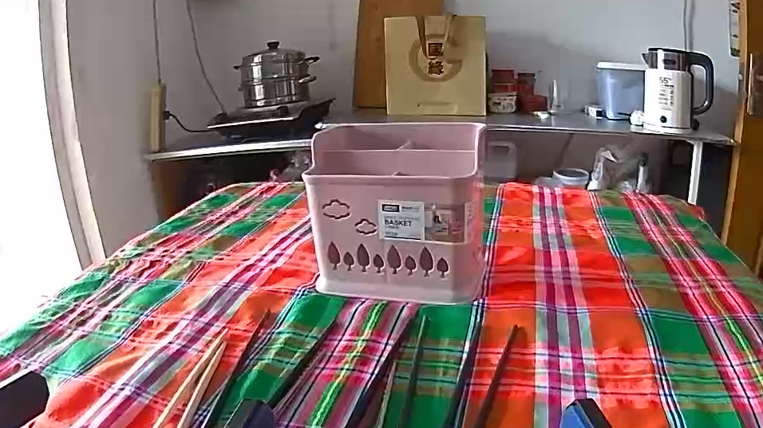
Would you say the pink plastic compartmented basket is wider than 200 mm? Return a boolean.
False

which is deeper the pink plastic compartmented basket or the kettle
The kettle is deeper.

